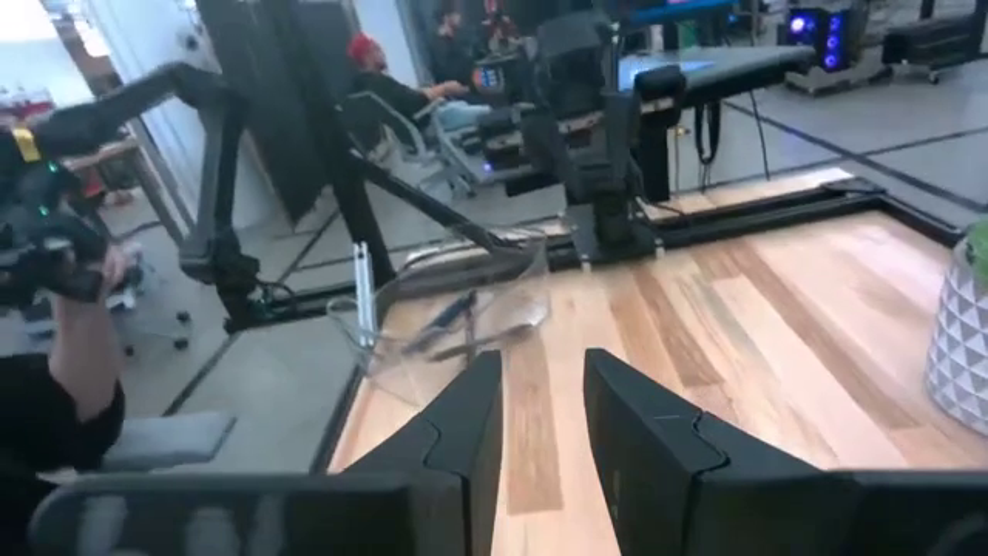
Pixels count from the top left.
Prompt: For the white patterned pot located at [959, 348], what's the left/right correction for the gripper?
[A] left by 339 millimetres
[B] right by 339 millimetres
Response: B

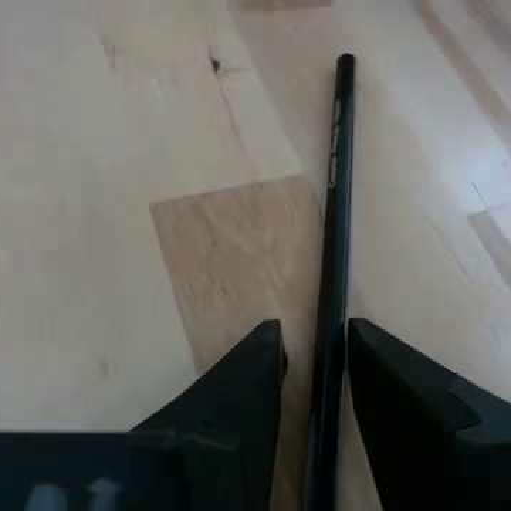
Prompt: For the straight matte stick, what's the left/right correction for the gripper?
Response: right by 5 millimetres

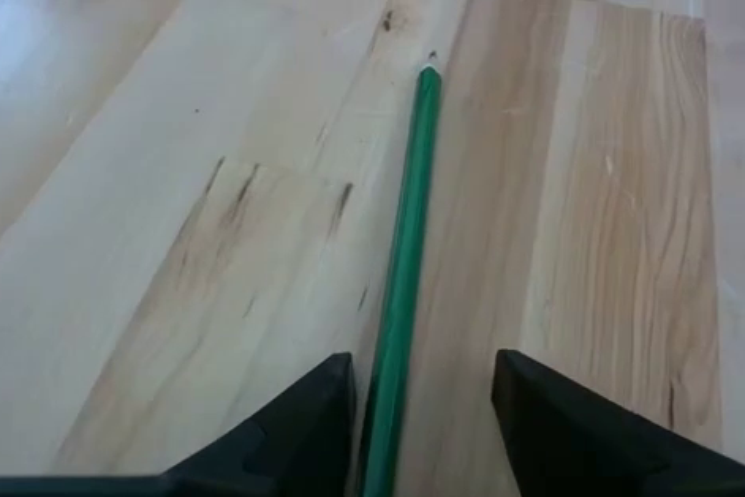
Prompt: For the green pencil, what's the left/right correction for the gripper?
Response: left by 7 millimetres

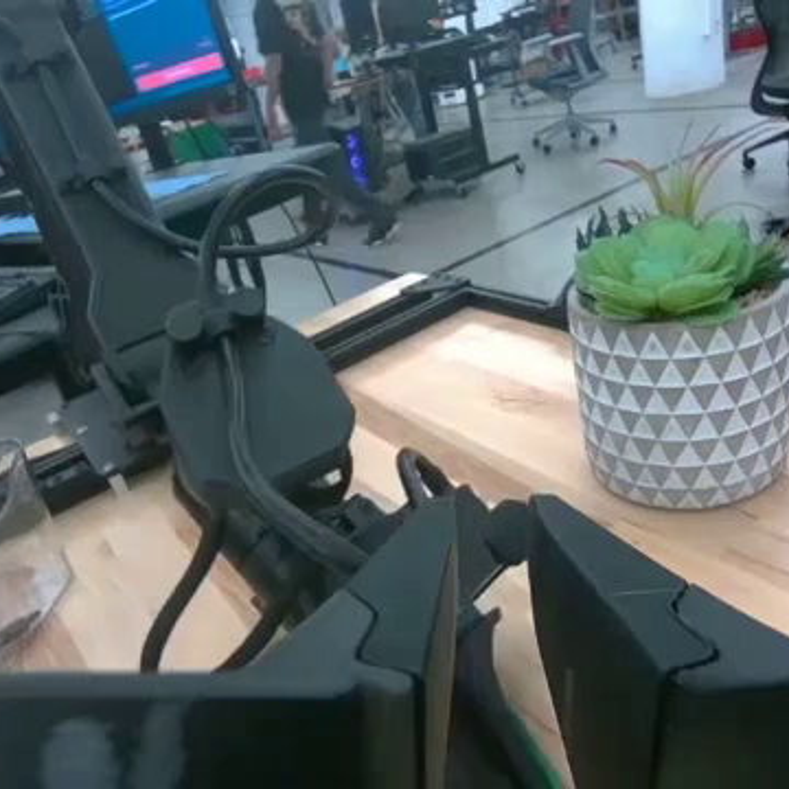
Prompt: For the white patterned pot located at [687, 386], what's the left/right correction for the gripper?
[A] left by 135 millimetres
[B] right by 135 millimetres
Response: B

